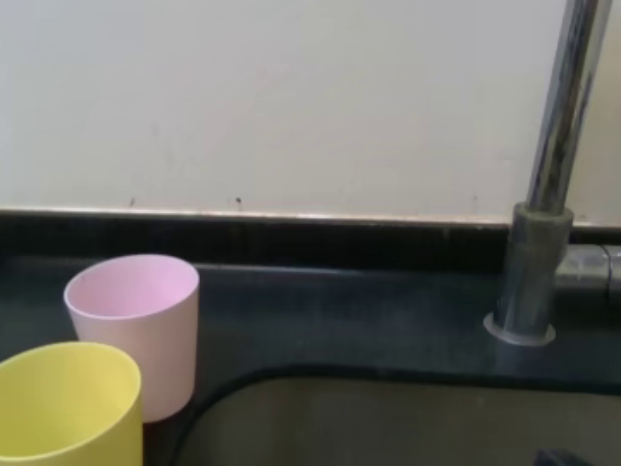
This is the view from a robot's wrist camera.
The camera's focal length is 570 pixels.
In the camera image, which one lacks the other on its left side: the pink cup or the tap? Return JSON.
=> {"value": "the pink cup"}
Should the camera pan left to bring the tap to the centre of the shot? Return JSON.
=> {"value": "no"}
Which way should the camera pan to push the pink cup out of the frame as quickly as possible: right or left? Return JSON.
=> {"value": "right"}
